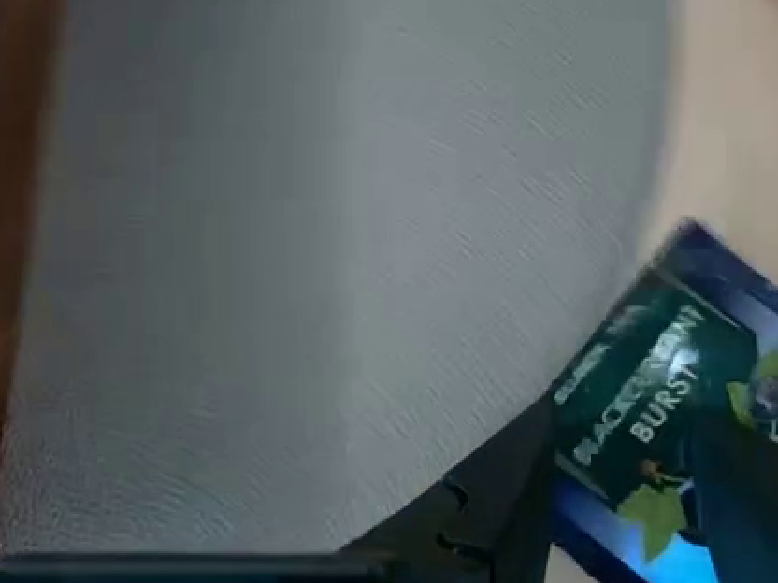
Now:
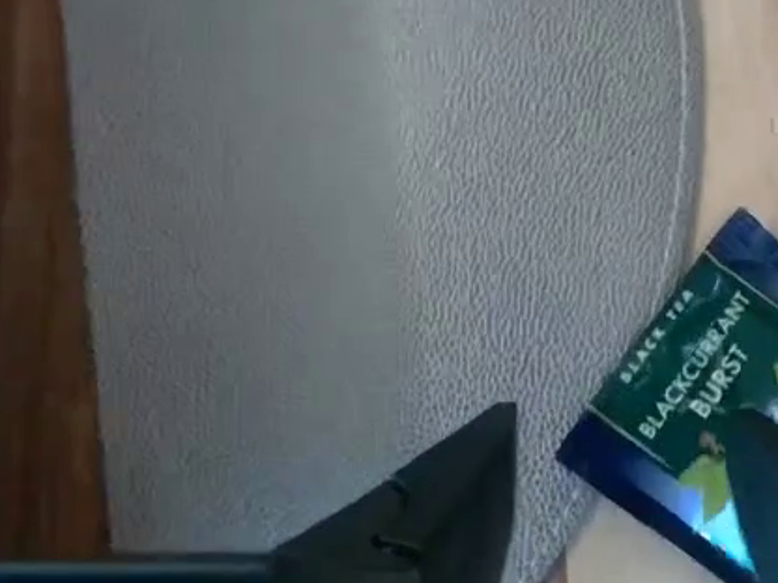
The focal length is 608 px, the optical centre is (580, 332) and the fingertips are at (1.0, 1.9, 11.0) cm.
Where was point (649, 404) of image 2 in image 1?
[585, 427]
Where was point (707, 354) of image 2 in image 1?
[651, 372]
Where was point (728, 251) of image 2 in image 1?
[676, 262]
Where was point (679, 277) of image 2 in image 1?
[622, 290]
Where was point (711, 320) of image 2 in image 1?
[656, 336]
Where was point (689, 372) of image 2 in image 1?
[629, 392]
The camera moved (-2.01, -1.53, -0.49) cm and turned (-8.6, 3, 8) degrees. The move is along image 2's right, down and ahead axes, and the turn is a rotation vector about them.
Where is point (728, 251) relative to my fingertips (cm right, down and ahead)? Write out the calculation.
In image 1: (676, 262)
Lens distortion: small
Without the rotation = (676, 262) rotated by (8.6, -3, -8) degrees = (629, 157)
Disparity in x = 629 - 728 = -99 px
Pixels from centre = 629 - 580 = 49 px
Depth = (focal length * move right - pixels from centre * move ahead) / disparity = (608 * (-2.01) - 49 * (-0.49)) / (-99) = (-1222.08 - (-24.01)) / (-99) = -1198.07 / (-99) = 12.1 cm
Right of the camera = (x - centre x) * depth / focal length = (728 - 580) * 12.1 / 608 = 2.9 cm
Down from the camera = (y - centre y) * depth / focal length = (251 - 332) * 12.1 / 608 = -1.6 cm
Offset = (right, down, depth) - fingertips = (2.9, -1.6, 12.1) - (1.0, 1.9, 11.0) = (1.9, -3.5, 1.1) cm
Between the fingers? no
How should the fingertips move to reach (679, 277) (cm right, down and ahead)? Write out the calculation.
In image 1: (622, 290)
Lens distortion: small
Without the rotation = (622, 290) rotated by (8.6, -3, -8) degrees = (578, 194)
Disparity in x = 578 - 679 = -101 px
Pixels from centre = 578 - 580 = -2 px
Depth = (focal length * move right - pixels from centre * move ahead) / disparity = (608 * (-2.01) - (-2) * (-0.49)) / (-101) = (-1222.08 - 0.98) / (-101) = -1223.06 / (-101) = 12.1 cm
Right of the camera = (x - centre x) * depth / focal length = (679 - 580) * 12.1 / 608 = 2.0 cm
Down from the camera = (y - centre y) * depth / focal length = (277 - 332) * 12.1 / 608 = -1.1 cm
Offset = (right, down, depth) - fingertips = (2.0, -1.1, 12.1) - (1.0, 1.9, 11.0) = (1.0, -3.0, 1.1) cm
Between the fingers? no
